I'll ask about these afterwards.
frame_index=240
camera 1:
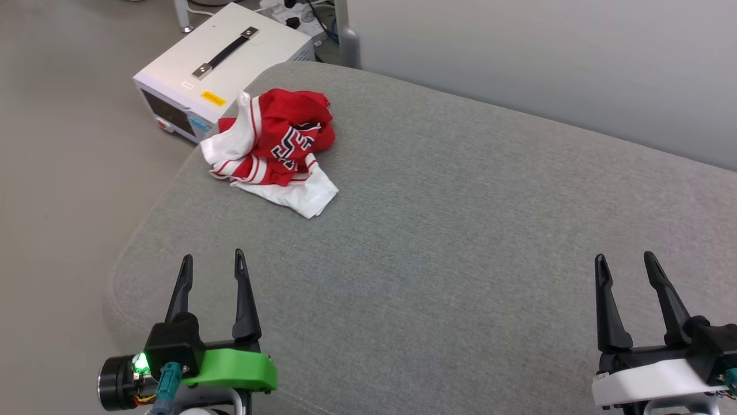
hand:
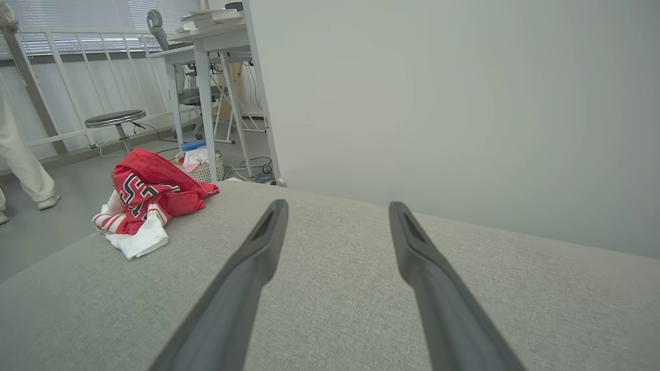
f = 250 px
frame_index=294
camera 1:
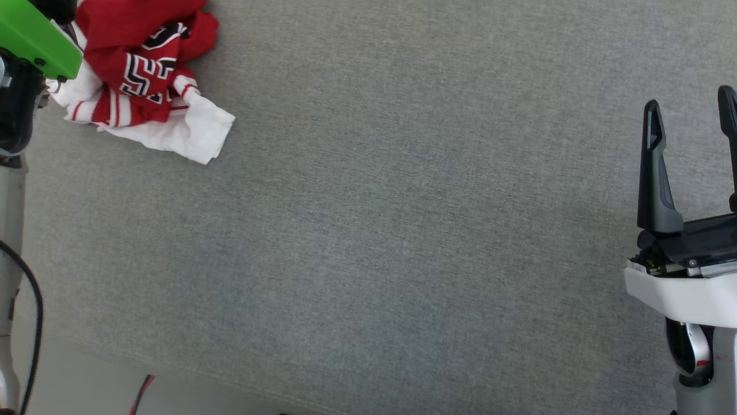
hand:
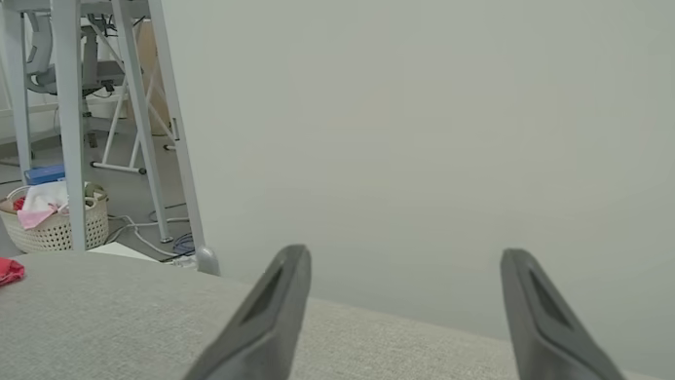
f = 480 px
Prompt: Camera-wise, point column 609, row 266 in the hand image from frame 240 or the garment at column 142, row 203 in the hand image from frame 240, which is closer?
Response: point column 609, row 266 in the hand image from frame 240

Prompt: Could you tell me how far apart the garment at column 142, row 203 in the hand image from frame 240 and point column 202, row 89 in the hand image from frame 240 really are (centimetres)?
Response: 91.2

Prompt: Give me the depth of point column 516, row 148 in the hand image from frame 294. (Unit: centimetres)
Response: 48.4

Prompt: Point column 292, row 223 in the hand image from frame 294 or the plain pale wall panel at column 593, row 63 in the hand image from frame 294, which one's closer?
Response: plain pale wall panel at column 593, row 63 in the hand image from frame 294

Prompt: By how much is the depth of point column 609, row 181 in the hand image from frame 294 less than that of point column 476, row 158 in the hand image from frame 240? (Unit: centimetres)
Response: 9.4

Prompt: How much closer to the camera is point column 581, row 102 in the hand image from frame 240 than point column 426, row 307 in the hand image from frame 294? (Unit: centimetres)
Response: 19.4

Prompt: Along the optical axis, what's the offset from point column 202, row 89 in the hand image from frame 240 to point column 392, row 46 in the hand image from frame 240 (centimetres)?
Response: -59.8

